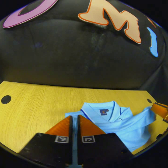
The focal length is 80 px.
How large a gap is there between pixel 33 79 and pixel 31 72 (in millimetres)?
36

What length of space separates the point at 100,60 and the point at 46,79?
0.230 meters

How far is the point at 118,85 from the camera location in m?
0.379

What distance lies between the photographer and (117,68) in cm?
31.0

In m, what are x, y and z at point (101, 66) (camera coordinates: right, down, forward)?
(0.074, -0.080, 0.291)

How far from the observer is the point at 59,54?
22.4 centimetres

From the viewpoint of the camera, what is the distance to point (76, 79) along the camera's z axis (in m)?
0.309

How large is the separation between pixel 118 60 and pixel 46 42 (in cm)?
29.2

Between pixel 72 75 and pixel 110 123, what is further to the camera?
pixel 72 75

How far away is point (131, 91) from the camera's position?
425mm

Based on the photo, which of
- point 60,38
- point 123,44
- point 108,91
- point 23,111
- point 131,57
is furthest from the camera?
point 108,91

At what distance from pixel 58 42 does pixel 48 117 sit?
0.264 m

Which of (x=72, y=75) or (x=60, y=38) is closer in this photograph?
(x=60, y=38)

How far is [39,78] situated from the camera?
26.5cm

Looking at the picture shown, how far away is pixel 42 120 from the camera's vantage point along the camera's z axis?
16.0 cm

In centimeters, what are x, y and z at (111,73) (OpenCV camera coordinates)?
(12.8, -5.4, 32.4)

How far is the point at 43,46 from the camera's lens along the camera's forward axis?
7.51 inches

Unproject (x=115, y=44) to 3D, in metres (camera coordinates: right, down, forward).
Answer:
(0.125, -0.174, 0.235)

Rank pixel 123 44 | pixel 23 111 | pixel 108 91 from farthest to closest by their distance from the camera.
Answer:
1. pixel 108 91
2. pixel 123 44
3. pixel 23 111

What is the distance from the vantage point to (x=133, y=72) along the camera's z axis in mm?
339

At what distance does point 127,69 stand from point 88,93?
0.762 feet

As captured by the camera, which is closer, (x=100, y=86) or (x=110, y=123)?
(x=110, y=123)

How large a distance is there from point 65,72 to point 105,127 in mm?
255
